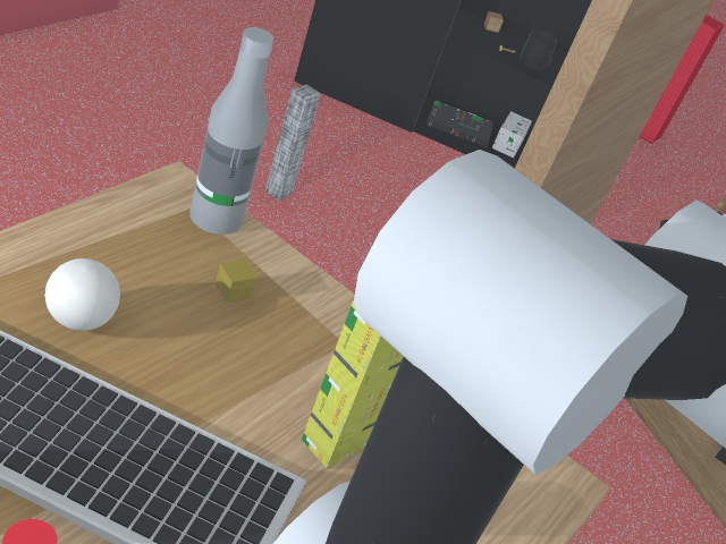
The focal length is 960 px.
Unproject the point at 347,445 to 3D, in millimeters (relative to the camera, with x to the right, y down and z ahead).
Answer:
(-14, 155, 854)

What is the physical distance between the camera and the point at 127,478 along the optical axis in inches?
30.33

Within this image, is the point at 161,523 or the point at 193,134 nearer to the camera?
the point at 161,523

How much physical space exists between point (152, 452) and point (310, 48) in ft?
6.672

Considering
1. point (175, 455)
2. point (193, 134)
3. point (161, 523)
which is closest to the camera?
point (161, 523)

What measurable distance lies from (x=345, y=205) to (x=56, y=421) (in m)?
1.608

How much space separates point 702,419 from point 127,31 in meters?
2.470

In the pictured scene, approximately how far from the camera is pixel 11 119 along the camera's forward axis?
7.373ft

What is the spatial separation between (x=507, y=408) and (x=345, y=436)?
0.457 metres

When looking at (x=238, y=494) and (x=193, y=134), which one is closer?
(x=238, y=494)

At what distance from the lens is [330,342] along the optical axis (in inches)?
38.57

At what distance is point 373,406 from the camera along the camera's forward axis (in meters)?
0.835

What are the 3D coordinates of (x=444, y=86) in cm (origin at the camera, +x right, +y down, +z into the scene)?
(24.4, -55.9, 288.5)

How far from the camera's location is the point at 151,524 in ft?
2.445

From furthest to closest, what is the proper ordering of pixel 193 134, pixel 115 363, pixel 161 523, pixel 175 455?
pixel 193 134, pixel 115 363, pixel 175 455, pixel 161 523

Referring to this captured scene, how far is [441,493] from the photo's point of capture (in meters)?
0.470

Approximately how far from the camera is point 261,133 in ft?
3.256

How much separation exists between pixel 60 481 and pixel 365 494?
13.61 inches

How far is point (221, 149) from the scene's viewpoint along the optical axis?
3.251 ft

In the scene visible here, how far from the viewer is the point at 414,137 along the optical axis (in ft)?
8.872

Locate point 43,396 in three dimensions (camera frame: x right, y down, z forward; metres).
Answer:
(-0.271, 0.105, 0.812)

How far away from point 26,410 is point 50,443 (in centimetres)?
3.7

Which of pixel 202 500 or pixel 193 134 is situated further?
pixel 193 134
